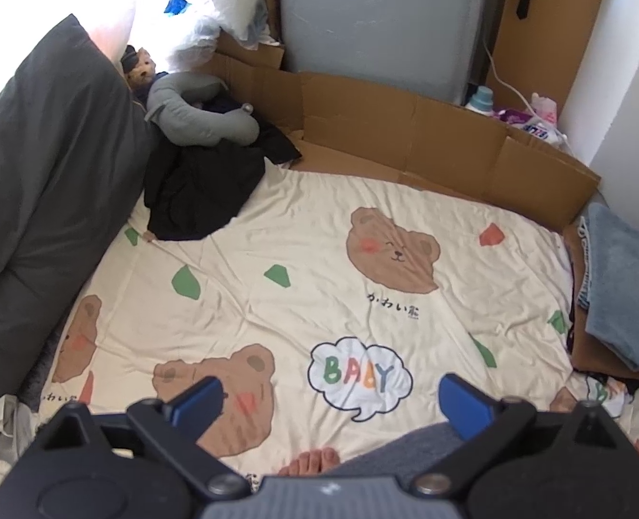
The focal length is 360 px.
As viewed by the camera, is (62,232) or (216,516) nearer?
(216,516)

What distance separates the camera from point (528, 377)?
0.510 m

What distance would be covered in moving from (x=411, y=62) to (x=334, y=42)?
18.5 centimetres

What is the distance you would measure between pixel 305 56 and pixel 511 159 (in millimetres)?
544

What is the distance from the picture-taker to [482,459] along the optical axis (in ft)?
0.194

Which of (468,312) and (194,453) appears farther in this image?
(468,312)

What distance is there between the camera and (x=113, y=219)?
681mm

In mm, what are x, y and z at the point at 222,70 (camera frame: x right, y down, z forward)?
(-261, -513, 808)

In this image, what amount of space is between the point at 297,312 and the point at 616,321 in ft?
1.944

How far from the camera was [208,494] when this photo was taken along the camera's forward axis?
0.170 ft

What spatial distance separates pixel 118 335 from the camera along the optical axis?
0.577m

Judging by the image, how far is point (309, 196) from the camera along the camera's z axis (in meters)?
0.779

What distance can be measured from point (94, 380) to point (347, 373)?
47.7cm

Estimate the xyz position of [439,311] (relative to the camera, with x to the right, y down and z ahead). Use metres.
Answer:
(0.220, 0.093, 0.603)

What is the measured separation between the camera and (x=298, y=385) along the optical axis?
53.3cm

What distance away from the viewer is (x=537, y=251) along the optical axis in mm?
664

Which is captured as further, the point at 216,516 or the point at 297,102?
the point at 297,102

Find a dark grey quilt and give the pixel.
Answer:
[34, 185]
